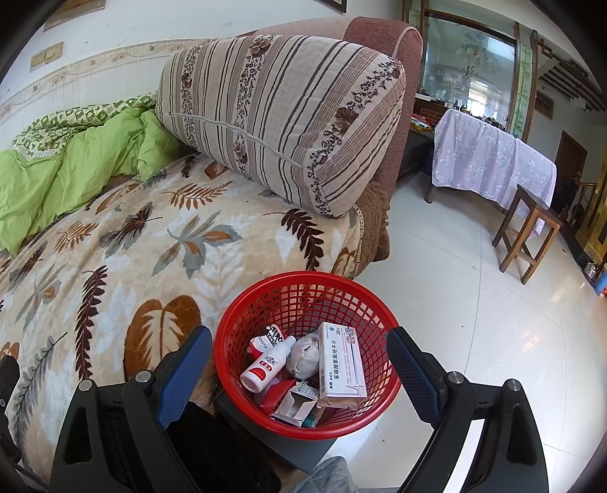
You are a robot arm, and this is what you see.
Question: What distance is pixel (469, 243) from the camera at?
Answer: 118.1 cm

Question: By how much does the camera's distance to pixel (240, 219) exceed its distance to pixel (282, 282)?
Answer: 10.9 cm

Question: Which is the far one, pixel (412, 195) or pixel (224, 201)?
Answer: Pixel (412, 195)

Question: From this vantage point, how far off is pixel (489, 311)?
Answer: 79.1 cm

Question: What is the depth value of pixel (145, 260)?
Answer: 31.6 cm

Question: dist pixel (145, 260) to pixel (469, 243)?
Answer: 157.8 cm

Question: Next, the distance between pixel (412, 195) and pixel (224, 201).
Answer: 155.9 cm

